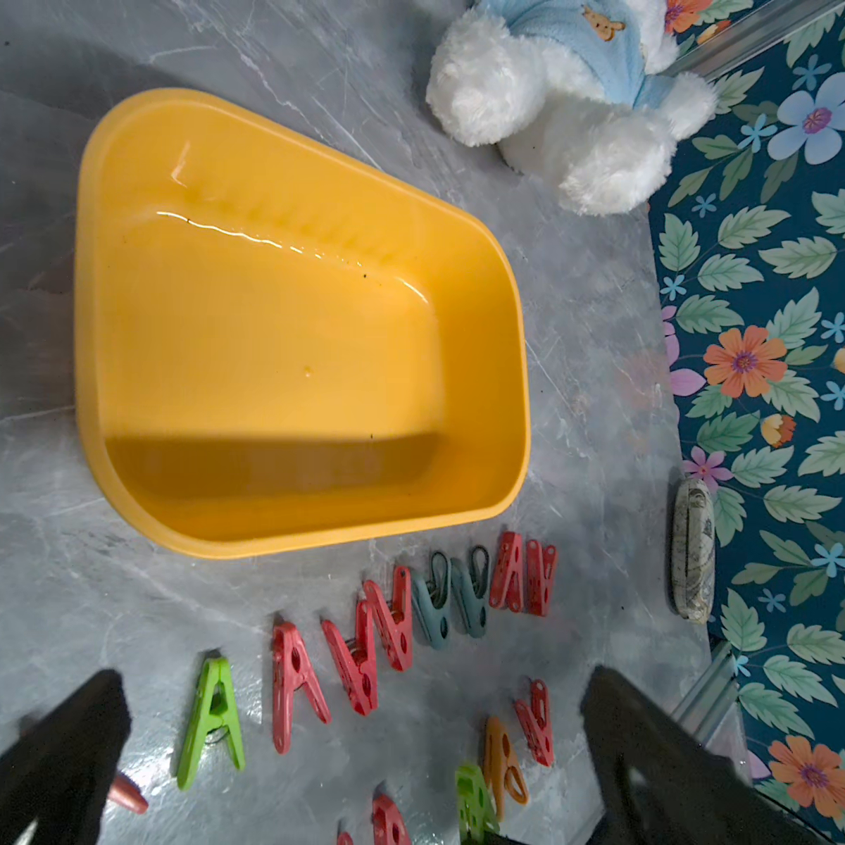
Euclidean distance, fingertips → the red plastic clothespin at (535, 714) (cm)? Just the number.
34.5
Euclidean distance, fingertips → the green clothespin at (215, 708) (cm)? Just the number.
16.4
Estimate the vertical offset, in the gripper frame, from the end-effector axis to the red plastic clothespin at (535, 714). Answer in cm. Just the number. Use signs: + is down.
26.8
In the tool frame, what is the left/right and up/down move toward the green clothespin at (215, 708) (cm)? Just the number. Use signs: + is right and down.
[-7.1, 12.5]
